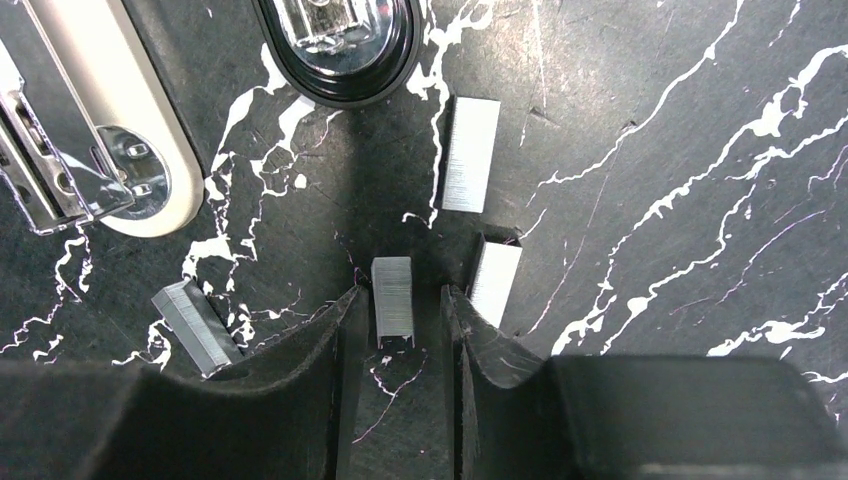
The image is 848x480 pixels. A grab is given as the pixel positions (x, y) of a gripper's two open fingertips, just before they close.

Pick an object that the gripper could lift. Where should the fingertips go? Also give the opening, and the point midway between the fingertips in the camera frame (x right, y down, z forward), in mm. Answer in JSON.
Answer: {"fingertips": [[408, 145], [524, 160]], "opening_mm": 35, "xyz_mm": [13, -27, 130]}

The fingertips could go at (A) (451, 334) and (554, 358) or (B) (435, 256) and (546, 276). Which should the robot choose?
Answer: B

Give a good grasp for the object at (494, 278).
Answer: [[439, 260], [541, 278]]

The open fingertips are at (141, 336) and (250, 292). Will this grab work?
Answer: Yes

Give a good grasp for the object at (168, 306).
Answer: [[122, 337], [273, 301]]

